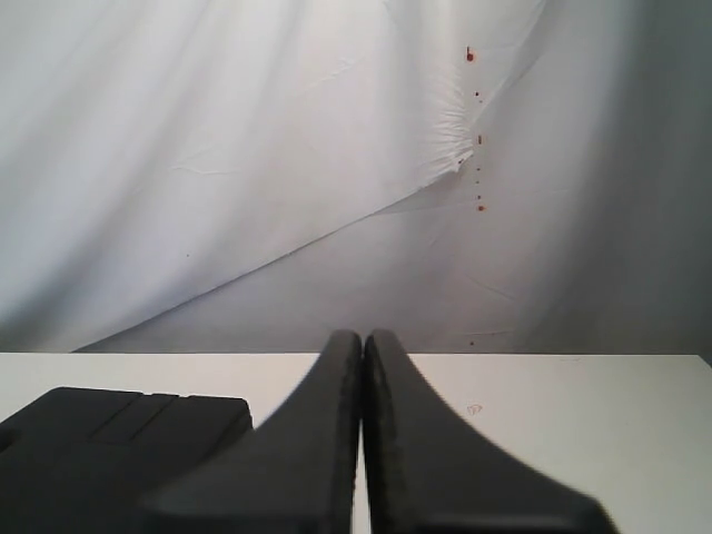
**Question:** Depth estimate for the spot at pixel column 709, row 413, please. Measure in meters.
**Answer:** 0.565 meters.

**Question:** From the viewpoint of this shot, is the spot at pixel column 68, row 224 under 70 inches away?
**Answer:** Yep.

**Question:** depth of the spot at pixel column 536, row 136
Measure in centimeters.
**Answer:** 87.5 centimeters.

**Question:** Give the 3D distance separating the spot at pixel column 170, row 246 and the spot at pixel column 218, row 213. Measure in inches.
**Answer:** 4.5 inches.

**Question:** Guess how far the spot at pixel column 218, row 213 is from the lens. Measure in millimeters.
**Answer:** 958 millimeters.

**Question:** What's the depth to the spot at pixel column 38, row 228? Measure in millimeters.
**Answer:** 992 millimeters.

